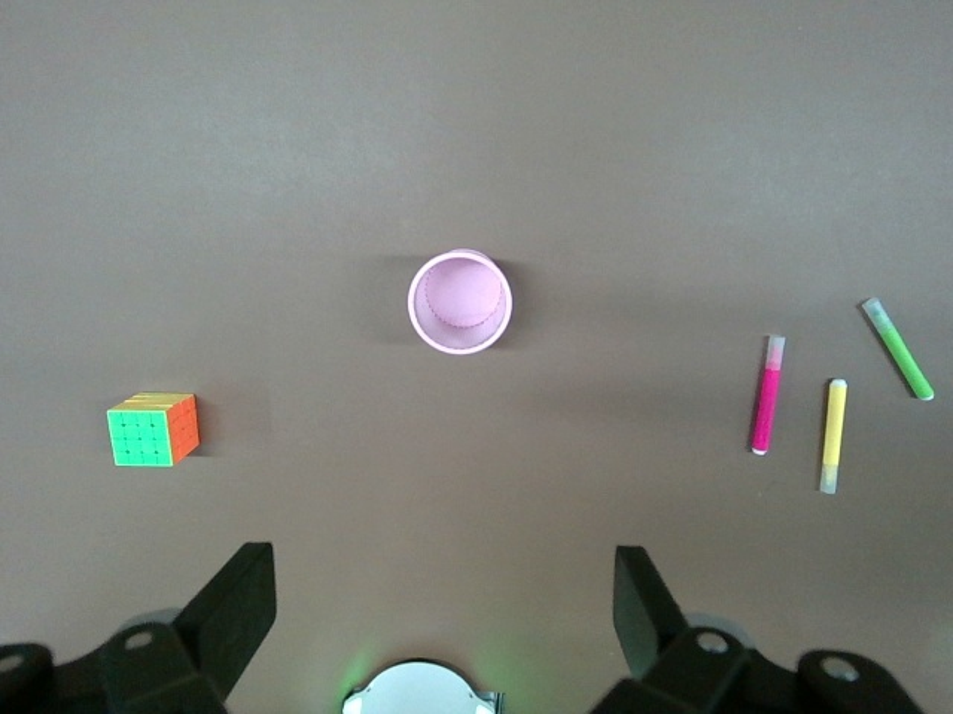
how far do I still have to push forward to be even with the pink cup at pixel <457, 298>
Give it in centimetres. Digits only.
43.4
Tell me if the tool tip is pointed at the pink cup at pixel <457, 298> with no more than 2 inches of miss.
no
